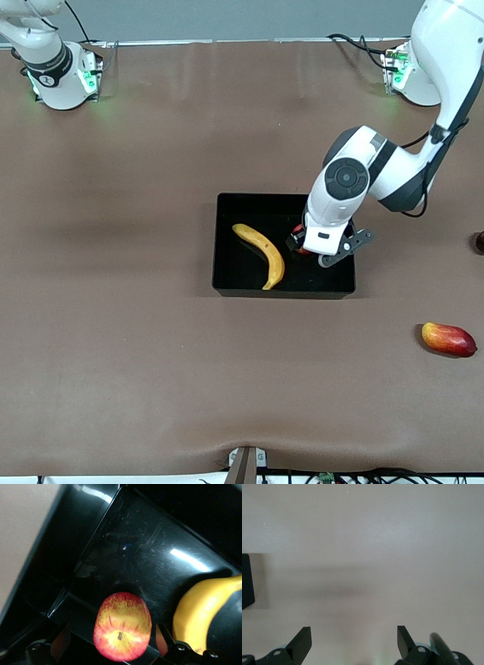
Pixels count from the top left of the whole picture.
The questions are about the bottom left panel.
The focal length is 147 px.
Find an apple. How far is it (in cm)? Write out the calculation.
Pixel: (121, 627)
Endpoints: (96, 620), (150, 634)
Size in the image = sqrt((150 - 96)^2 + (634 - 620)^2) = 56 px
Actual size ≈ 6.0 cm
Distance = focal length * actual size / size in the image = 147 * 6.0 / 56 = 15.8 cm
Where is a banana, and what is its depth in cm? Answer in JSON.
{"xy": [200, 612], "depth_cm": 17.3}
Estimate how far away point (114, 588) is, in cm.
20.9
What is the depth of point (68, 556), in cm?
16.1
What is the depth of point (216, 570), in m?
0.195
